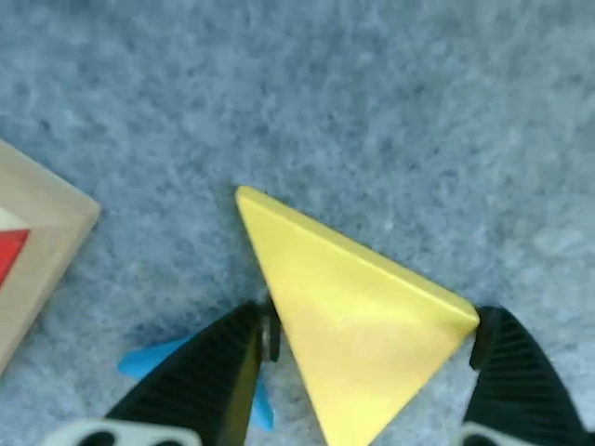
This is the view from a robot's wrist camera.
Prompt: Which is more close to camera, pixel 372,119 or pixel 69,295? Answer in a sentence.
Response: Checking pixel 372,119 against pixel 69,295, the one with less depth is pixel 372,119.

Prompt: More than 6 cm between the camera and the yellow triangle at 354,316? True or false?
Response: True.

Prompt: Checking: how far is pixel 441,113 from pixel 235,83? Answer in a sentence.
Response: The 3D distance between pixel 441,113 and pixel 235,83 comes to 4.5 cm.

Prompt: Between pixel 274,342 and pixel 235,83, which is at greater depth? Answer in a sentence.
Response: Seen from the camera, of pixel 274,342 and pixel 235,83 the further one is pixel 274,342.

